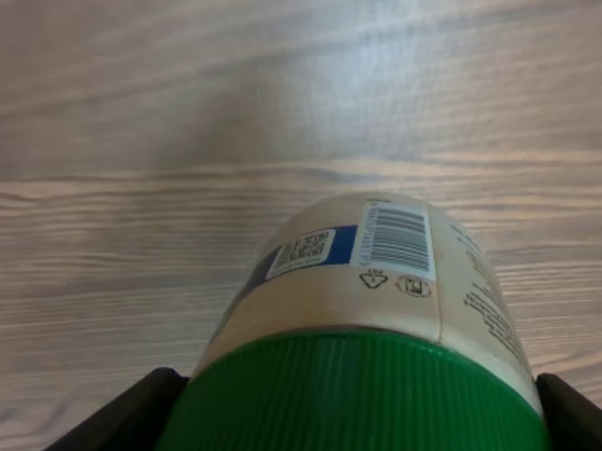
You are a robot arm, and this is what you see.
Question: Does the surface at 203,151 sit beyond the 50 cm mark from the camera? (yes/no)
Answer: No.

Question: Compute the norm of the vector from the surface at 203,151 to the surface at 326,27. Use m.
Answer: 0.111 m.

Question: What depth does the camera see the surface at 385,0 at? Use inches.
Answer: 11.7 in.

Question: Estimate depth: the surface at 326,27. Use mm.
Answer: 302 mm.

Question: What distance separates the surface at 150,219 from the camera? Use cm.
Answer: 33.1 cm.

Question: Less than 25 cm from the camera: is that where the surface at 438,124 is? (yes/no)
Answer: No.

